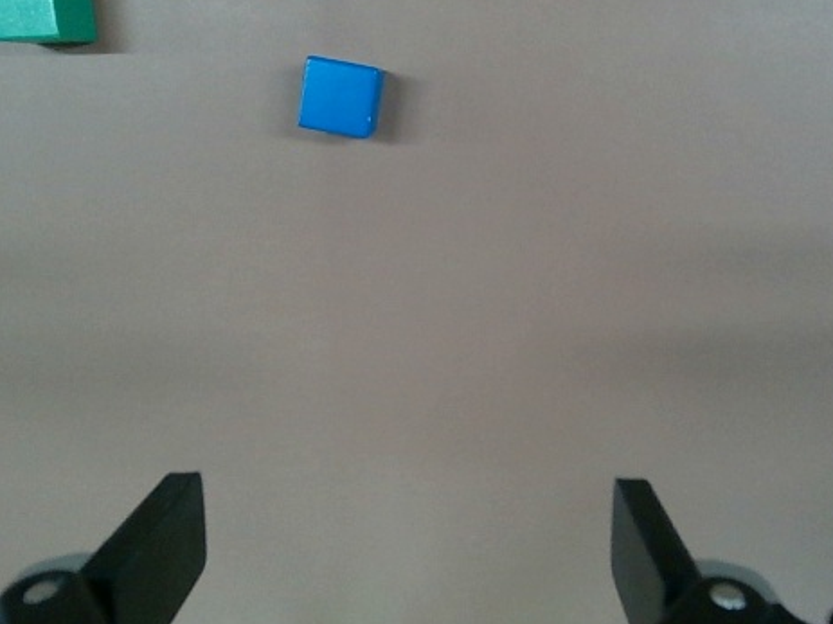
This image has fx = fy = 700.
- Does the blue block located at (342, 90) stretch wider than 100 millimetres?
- No.
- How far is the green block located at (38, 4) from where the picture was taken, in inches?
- Estimated at 18.2 inches.
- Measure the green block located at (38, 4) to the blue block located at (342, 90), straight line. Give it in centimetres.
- Estimated: 21.1 centimetres.
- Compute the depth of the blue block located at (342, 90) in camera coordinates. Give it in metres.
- About 0.474 metres.
